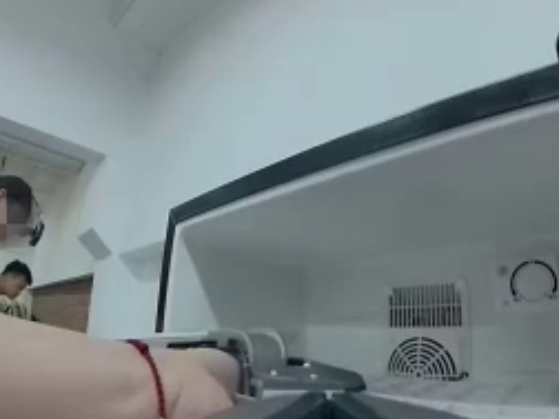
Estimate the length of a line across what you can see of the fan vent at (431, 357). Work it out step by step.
Physical size ≈ 7.3 cm
Opposite edges: (391, 355), (456, 359)
Apparent size = √((456 − 391)² + (359 − 355)²) = 65 px
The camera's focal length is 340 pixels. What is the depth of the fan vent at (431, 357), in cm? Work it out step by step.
Distance from the camera = focal length × physical size ÷ apparent size = 340 × 7.3 ÷ 65 = 38.2 cm
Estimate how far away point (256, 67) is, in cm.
134.6
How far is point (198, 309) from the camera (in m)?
0.348
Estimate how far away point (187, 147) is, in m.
1.568
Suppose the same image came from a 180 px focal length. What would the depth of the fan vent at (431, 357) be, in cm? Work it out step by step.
Distance from the camera = focal length × physical size ÷ apparent size = 180 × 7.3 ÷ 65 = 20.2 cm
